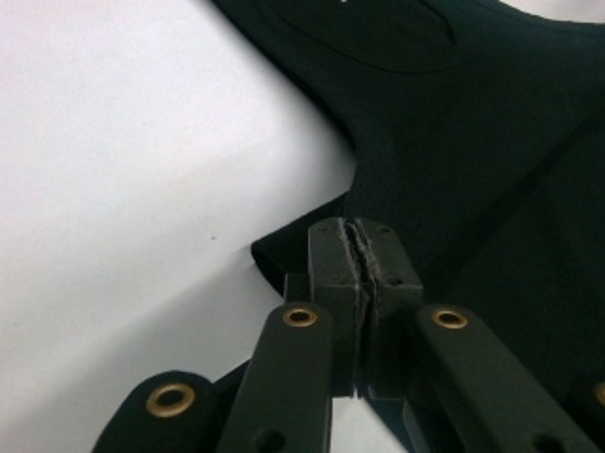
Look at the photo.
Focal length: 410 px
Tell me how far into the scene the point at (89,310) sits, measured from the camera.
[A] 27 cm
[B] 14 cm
[B]
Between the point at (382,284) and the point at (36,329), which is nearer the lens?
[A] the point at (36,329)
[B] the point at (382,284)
[B]
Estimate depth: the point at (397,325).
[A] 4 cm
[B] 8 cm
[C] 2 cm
[B]
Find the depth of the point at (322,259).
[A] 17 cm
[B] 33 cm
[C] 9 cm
[C]
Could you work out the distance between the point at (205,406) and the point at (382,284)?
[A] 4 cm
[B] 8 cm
[A]
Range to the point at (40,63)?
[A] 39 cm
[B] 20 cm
[B]
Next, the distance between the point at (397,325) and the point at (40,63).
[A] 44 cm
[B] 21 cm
[B]
